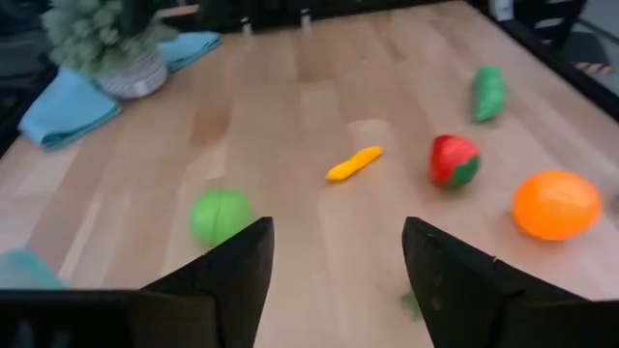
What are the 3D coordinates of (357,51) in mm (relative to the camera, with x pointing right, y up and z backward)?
(69, 192, -478)

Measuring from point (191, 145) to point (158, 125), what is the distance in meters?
0.072

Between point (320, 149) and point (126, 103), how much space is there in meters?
0.301

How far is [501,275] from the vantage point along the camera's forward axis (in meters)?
0.065

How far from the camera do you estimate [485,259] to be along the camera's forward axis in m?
0.073

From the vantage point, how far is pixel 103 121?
0.413 m

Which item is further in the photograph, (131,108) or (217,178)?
(131,108)

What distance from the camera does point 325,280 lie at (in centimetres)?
23.9

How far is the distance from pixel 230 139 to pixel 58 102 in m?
0.273

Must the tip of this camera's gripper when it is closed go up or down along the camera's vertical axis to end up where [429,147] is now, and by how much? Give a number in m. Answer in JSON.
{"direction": "up", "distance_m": 0.050}

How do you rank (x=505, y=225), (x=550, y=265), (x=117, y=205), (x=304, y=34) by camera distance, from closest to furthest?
(x=550, y=265), (x=505, y=225), (x=117, y=205), (x=304, y=34)

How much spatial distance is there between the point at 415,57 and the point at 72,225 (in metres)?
0.468

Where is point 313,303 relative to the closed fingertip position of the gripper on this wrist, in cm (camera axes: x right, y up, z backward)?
(-0.9, -7.3, -11.8)

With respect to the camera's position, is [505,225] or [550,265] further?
[505,225]

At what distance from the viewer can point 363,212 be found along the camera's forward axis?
0.281 metres

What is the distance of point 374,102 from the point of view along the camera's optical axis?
1.274 ft

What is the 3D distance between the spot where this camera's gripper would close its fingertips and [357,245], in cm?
15.6

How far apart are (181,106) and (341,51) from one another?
251 millimetres

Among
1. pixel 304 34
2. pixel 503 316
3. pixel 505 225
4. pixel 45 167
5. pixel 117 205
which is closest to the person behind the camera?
pixel 503 316

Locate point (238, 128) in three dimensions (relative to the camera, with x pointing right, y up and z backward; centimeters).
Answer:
(-9.0, 6.0, -38.1)

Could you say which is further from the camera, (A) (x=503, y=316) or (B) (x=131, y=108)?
(B) (x=131, y=108)

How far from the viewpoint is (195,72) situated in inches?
19.10

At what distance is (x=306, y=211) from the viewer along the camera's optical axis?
0.289 metres

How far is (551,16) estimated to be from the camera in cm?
59.6

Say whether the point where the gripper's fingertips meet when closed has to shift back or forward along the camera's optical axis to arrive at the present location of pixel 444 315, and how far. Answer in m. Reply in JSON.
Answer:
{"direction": "back", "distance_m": 0.031}

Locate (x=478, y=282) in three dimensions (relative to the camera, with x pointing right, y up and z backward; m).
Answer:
(0.035, -0.022, -0.065)

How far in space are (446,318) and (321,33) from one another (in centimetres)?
53.3
